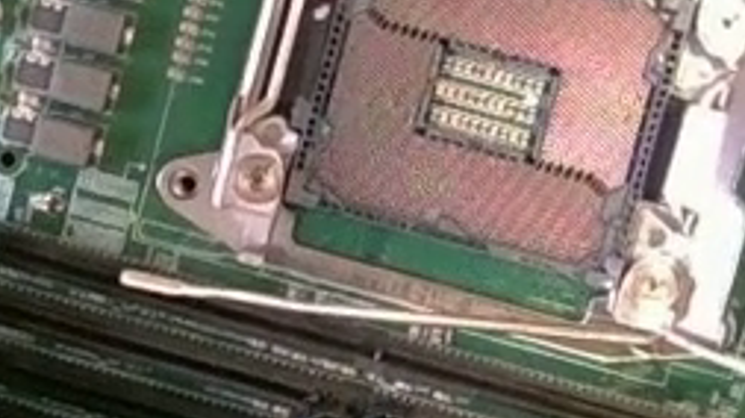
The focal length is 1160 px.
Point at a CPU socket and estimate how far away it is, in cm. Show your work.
Location: (493, 107)
Edges: (322, 58), (648, 151)
Size in pixels = √((648 - 322)² + (151 - 58)²) = 339 px
True size ≈ 5.8 cm
Distance = focal length × true size / size in pixels = 1160 × 5.8 / 339 = 19.8 cm
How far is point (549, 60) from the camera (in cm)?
20.0
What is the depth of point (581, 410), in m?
0.20
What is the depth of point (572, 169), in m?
0.20
